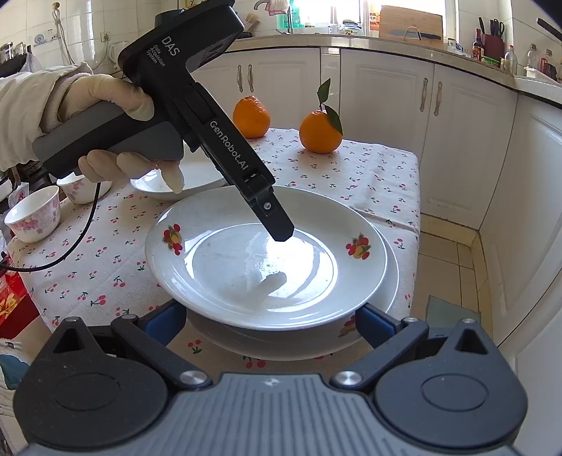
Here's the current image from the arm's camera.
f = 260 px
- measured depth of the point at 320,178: 394 mm
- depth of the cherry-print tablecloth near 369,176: 396 mm
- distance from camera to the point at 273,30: 1340 mm
